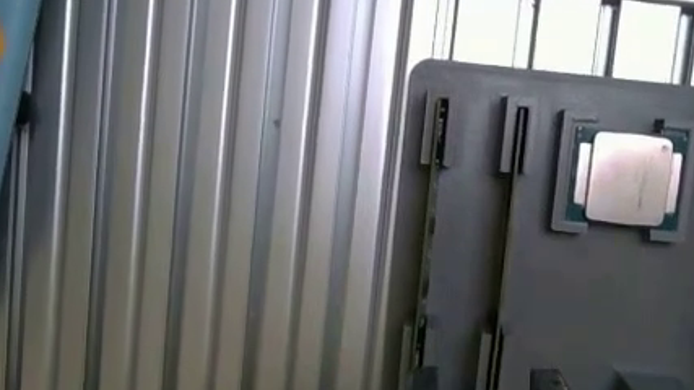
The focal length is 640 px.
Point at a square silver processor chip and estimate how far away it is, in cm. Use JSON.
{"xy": [629, 166], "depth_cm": 29.8}
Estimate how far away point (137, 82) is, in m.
0.31
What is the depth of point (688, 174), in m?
0.30
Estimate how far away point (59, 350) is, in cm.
32.3
